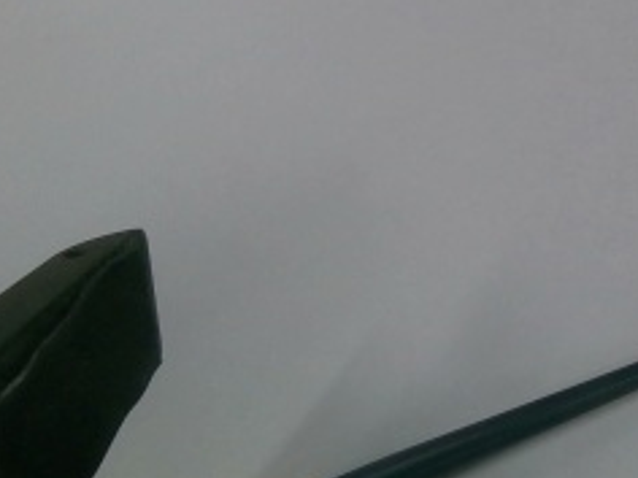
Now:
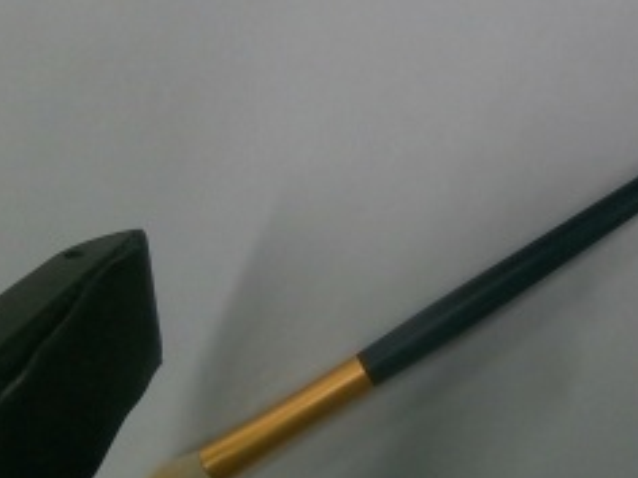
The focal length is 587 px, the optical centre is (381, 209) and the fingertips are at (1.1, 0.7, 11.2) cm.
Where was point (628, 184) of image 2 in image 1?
[585, 383]
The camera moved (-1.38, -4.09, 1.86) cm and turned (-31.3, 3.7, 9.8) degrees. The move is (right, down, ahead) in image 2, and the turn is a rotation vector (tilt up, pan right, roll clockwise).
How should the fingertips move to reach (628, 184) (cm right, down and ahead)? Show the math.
Match in image 1: (585, 383)
Lens distortion: small
Corrected for the turn = (585, 383) rotated by (31.3, -3.7, -9.8) degrees = (542, 21)
Disparity in y = 21 - 184 = -163 px
Pixels from centre = 21 - 209 = -188 px
Depth = (focal length * move down - pixels from centre * move ahead) / disparity = (587 * (-4.09) - (-188) * 1.86) / (-163) = (-2400.83 - (-349.68)) / (-163) = -2051.15 / (-163) = 12.6 cm
Right of the camera = (x - centre x) * depth / focal length = (628 - 381) * 12.6 / 587 = 5.3 cm
Down from the camera = (y - centre y) * depth / focal length = (184 - 209) * 12.6 / 587 = -0.5 cm
Offset = (right, down, depth) - fingertips = (5.3, -0.5, 12.6) - (1.1, 0.7, 11.2) = (4.2, -1.2, 1.4) cm
If I closed now, would that point be between the fingertips? no
